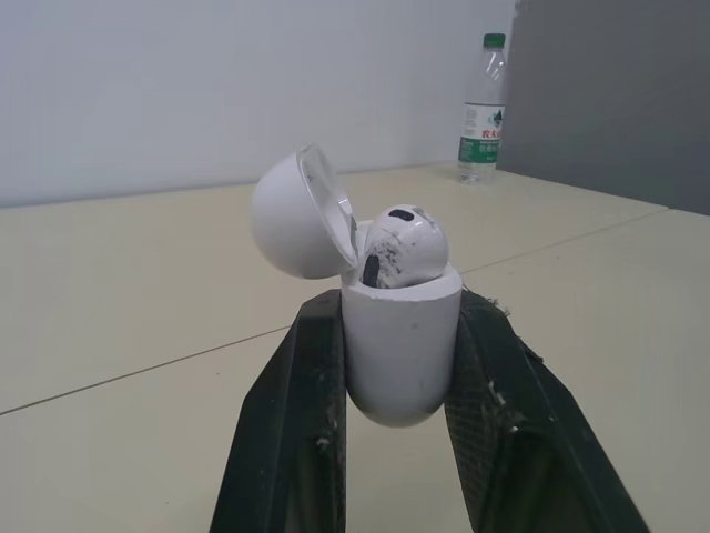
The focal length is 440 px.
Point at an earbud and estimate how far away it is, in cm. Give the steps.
Location: (405, 243)
Edges: (365, 247), (447, 247)
Size in pixels = 447 − 365 = 82 px
True size ≈ 1.4 cm
Distance = focal length × true size ÷ size in pixels = 440 × 1.4 ÷ 82 = 7.5 cm
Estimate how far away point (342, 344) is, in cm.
7.2
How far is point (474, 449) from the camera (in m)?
0.067
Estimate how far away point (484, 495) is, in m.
0.065
